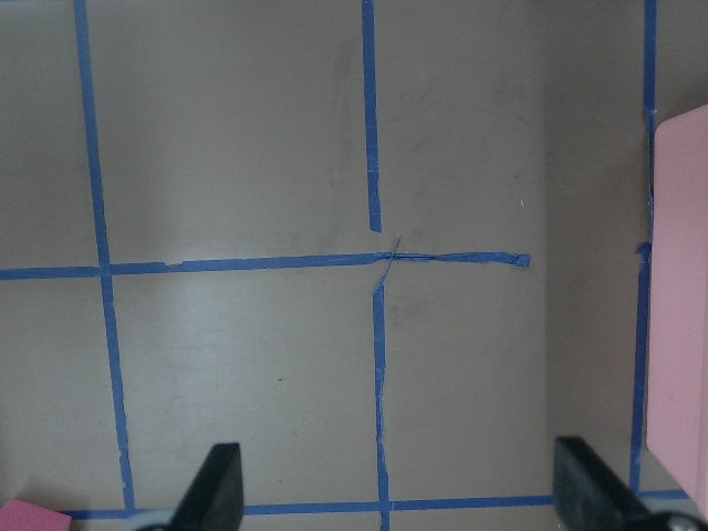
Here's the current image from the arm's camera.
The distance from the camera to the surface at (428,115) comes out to 17 inches.
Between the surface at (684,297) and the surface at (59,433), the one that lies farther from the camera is the surface at (59,433).
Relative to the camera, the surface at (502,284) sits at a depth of 18 inches.
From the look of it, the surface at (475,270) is 18 inches from the camera.
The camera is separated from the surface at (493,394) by 18 inches.
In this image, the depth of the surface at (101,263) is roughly 18 inches.
